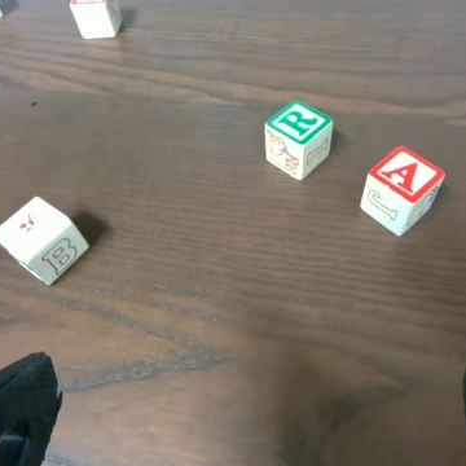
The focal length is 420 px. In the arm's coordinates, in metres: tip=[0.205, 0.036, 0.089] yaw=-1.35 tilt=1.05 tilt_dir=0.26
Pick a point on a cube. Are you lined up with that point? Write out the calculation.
Cube: pixel (40, 237)
Spot straight below the gripper: (269, 452)
Gap right in the image ≈ -0.113 m
Gap up in the image ≈ 0.093 m
Image right, in the arm's axes = (cos(yaw), sin(yaw)) = (cos(-1.35), sin(-1.35)) = (0.219, -0.976)
Image up, in the arm's axes = (-sin(yaw), cos(yaw)) = (0.976, 0.219)
Move = gap right × image right + gap up × image up = -0.113 × (0.219, -0.976) + 0.093 × (0.976, 0.219) = (0.066, 0.131) m
New position = tip + move = (0.205, 0.036) + (0.066, 0.131) = (0.271, 0.167) m
Length of the move = √(0.066² + 0.131²) = 0.147 m
Lined up (within 0.02 m)? 0.147 ≥ 0.02, so no
